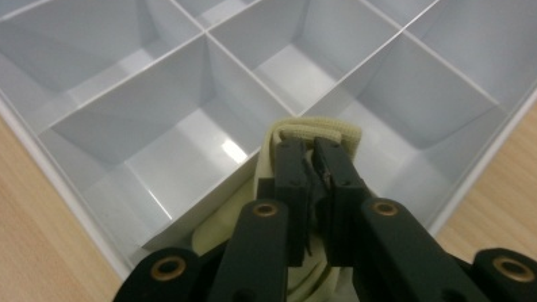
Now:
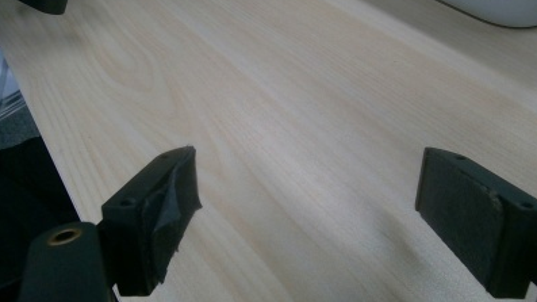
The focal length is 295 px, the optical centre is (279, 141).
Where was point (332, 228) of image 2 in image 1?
out of view
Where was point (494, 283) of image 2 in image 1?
on the gripper
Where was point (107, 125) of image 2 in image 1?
out of view
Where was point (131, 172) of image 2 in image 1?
out of view
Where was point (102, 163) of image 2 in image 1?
out of view
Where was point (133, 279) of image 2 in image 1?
on the gripper
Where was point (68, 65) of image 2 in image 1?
out of view
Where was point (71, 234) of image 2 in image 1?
on the gripper
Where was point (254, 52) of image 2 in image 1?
out of view
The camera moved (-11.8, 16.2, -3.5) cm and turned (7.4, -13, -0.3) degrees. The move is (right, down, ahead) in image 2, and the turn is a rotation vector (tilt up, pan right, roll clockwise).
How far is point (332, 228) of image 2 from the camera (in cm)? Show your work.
In image 1: out of view, so can't triangulate
Estimated depth ≈ 12.5 cm
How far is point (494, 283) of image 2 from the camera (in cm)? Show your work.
In image 1: it moves with the camera, so can't triangulate
Estimated depth ≈ 6.6 cm
